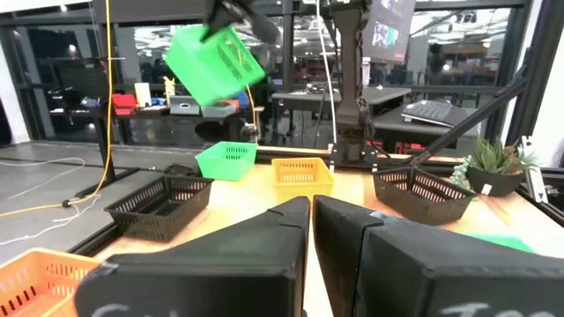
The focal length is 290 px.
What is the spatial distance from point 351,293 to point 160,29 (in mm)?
3791

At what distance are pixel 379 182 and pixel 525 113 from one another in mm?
337

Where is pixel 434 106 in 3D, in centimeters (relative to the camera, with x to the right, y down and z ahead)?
(57.4, -20.6, 108.4)

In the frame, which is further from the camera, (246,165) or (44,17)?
(44,17)

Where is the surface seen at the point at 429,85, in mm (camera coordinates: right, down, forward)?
(1545, -800, 3025)

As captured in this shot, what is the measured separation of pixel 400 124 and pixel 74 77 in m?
2.285

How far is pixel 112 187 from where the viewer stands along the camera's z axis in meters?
2.530

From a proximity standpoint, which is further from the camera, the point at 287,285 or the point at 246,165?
the point at 246,165

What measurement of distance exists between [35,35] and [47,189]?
218.2 cm

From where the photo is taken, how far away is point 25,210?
2.154 meters

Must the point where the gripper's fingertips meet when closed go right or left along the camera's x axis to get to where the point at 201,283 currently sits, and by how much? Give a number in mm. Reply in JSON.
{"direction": "left", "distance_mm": 20}

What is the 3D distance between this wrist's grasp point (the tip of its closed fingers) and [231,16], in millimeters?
438

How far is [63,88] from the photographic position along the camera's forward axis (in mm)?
2119

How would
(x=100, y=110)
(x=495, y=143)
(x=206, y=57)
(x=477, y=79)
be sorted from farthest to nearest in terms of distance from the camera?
(x=477, y=79) > (x=100, y=110) > (x=495, y=143) > (x=206, y=57)

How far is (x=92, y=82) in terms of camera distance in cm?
205.4

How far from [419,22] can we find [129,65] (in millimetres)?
3280

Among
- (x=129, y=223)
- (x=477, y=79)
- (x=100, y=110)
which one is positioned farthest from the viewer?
(x=477, y=79)

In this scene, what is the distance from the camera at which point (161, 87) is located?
2.519 metres

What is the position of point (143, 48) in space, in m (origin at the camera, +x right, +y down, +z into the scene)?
(-1.652, -1.308, 3.306)

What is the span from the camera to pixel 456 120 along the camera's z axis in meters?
0.938

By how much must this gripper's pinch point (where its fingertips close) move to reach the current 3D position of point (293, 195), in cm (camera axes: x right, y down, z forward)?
(0.5, 4.5, 42.6)

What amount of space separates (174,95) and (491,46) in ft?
9.997

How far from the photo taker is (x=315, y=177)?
0.663 m

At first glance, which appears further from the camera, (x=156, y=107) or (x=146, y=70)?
(x=146, y=70)

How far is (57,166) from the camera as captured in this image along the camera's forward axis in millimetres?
3046

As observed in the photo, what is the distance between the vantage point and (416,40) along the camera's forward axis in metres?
2.948

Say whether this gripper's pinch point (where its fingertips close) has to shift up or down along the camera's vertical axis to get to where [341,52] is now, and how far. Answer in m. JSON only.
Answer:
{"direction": "up", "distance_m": 0.270}
